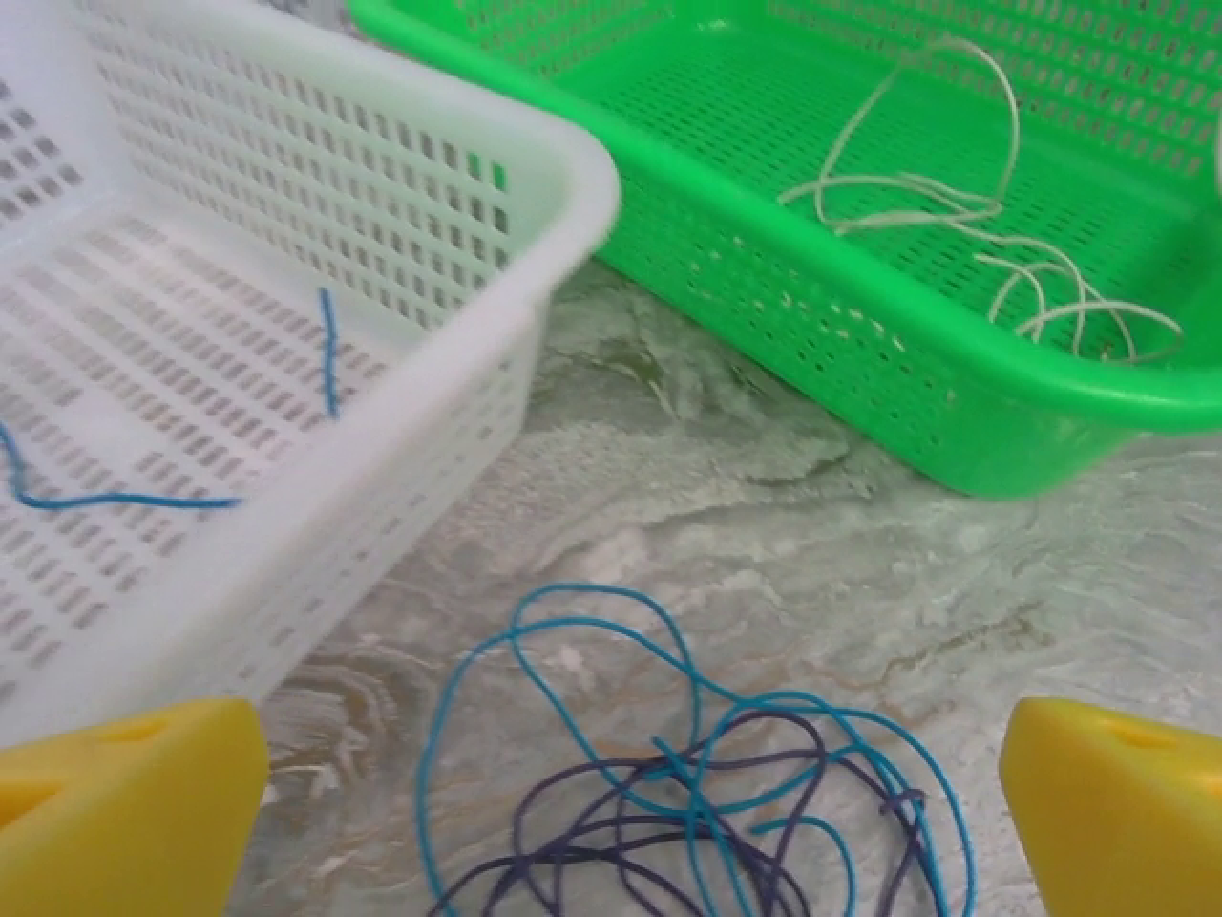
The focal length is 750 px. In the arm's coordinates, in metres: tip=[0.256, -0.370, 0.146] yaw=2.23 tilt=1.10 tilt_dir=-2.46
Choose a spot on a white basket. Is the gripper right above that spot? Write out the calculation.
White basket: pixel (214, 161)
Going straight down, the gripper lands at: (649, 890)
Offset right in the picture ≈ -0.182 m
Offset up in the picture ≈ 0.266 m
Picture right, in the arm's axes = (cos(yaw), sin(yaw)) = (cos(2.23), sin(2.23)) = (-0.612, 0.790)
Picture up, in the arm's axes = (-sin(yaw), cos(yaw)) = (-0.790, -0.612)
Move = offset right · picture right + offset up · picture up = -0.182 · (-0.612, 0.790) + 0.266 · (-0.790, -0.612) = (-0.099, -0.307) m
Goal = tip + move = (0.256, -0.370) + (-0.099, -0.307) = (0.157, -0.677) m
Distance to move = √((-0.099)² + (-0.307)²) = 0.323 m
Lined up (within 0.02 m)? 0.323 ≥ 0.02, so no
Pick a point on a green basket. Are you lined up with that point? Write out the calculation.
Green basket: pixel (718, 100)
Going straight down, the gripper lands at: (649, 890)
Offset right in the picture ≈ 0.043 m
Offset up in the picture ≈ 0.364 m
Picture right, in the arm's axes = (cos(yaw), sin(yaw)) = (cos(2.23), sin(2.23)) = (-0.612, 0.790)
Picture up, in the arm's axes = (-sin(yaw), cos(yaw)) = (-0.790, -0.612)
Move = offset right · picture right + offset up · picture up = 0.043 · (-0.612, 0.790) + 0.364 · (-0.790, -0.612) = (-0.314, -0.189) m
Goal = tip + move = (0.256, -0.370) + (-0.314, -0.189) = (-0.058, -0.559) m
Distance to move = √((-0.314)² + (-0.189)²) = 0.366 m
Lined up (within 0.02 m)? 0.366 ≥ 0.02, so no
